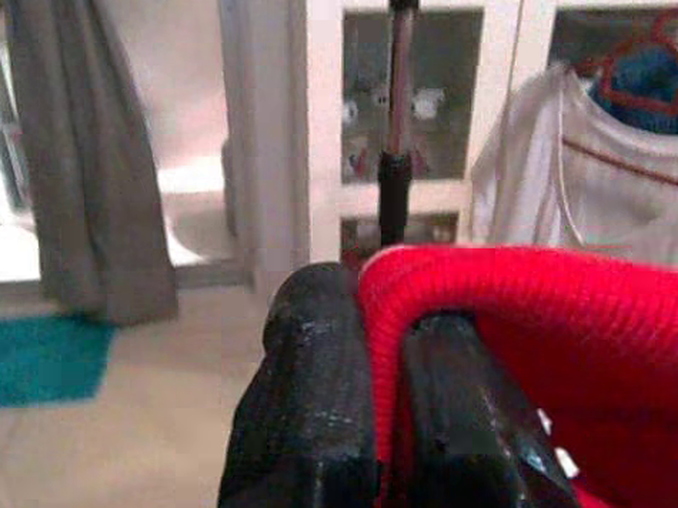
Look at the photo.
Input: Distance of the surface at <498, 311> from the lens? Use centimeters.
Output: 7.2 cm from the camera.
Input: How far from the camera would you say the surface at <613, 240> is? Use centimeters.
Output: I'd say 55.9 cm.
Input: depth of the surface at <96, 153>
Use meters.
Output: Maybe 1.170 m.
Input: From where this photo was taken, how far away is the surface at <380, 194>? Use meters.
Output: It's about 0.534 m away.
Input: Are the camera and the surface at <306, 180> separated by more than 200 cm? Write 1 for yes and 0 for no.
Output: 0
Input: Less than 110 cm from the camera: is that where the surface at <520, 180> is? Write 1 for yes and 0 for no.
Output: 1
